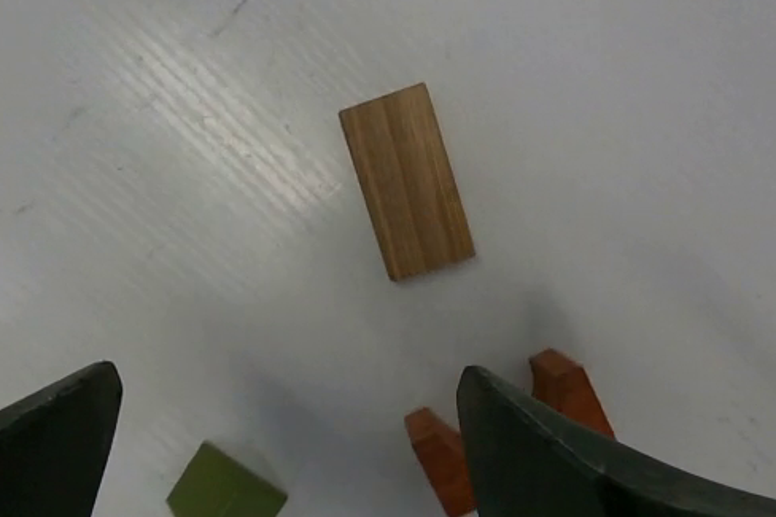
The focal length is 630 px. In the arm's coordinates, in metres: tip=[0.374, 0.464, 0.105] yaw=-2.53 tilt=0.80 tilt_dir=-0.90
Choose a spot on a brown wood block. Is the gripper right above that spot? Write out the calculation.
Brown wood block: at (439, 447)
Spot straight below the gripper: (310, 336)
Offset right in the picture ~ 0.044 m
Offset up in the picture ~ -0.033 m
Picture right, in the arm's axes = (cos(yaw), sin(yaw)) = (cos(-2.53), sin(-2.53)) = (-0.819, -0.574)
Picture up, in the arm's axes = (-sin(yaw), cos(yaw)) = (0.574, -0.819)
Move = offset right * picture right + offset up * picture up = 0.044 * (-0.819, -0.574) + (-0.033) * (0.574, -0.819) = (-0.055, 0.002) m
Goal = tip + move = (0.374, 0.464) + (-0.055, 0.002) = (0.319, 0.466) m
Distance to move = sqrt((-0.055)**2 + 0.002**2) = 0.055 m
Lined up (within 0.02 m)? 0.055 >= 0.02, so no
